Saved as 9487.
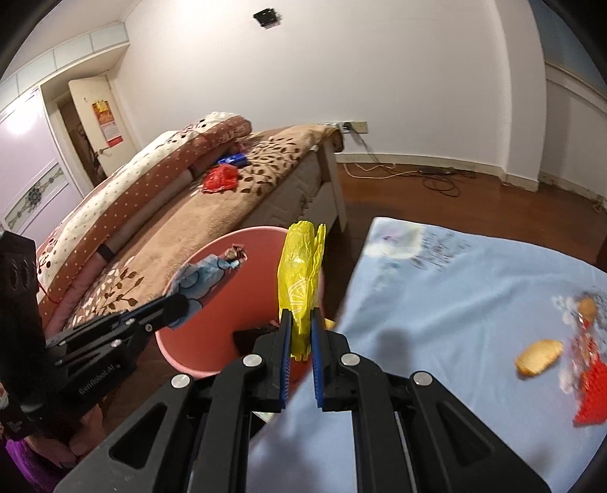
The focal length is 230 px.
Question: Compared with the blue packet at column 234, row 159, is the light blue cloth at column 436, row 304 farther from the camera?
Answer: no

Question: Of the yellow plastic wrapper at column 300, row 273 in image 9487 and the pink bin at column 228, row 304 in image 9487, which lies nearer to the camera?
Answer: I'd say the yellow plastic wrapper.

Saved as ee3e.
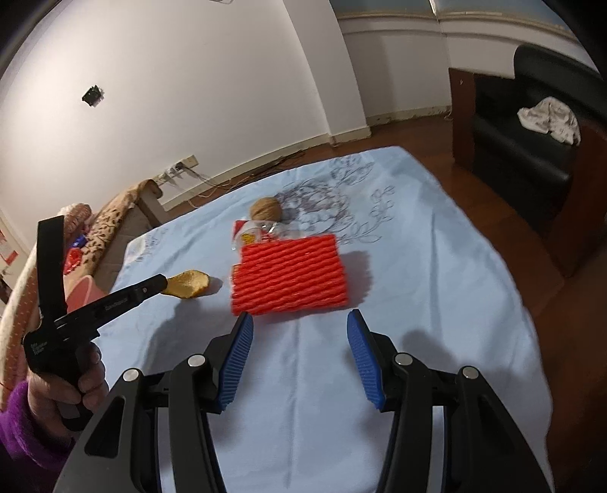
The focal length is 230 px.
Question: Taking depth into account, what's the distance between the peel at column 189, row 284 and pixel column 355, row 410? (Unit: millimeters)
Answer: My estimate is 213 millimetres.

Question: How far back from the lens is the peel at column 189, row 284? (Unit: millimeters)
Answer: The depth is 243 millimetres.

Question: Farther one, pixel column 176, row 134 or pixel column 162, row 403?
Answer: Pixel column 176, row 134, it's more distant.

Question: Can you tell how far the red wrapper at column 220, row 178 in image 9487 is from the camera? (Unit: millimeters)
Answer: The camera is 517 millimetres from the red wrapper at column 220, row 178 in image 9487.

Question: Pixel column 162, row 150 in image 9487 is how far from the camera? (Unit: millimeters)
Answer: It's 514 millimetres away.

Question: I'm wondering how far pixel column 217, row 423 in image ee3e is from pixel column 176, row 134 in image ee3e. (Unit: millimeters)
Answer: My estimate is 1779 millimetres.

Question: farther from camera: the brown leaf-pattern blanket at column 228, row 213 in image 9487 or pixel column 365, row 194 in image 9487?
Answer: Pixel column 365, row 194 in image 9487 is the farther one.

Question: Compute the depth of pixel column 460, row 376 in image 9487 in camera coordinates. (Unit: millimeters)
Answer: Close to 158 millimetres.

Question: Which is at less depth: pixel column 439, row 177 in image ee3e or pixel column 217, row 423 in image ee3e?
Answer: That's pixel column 217, row 423 in image ee3e.

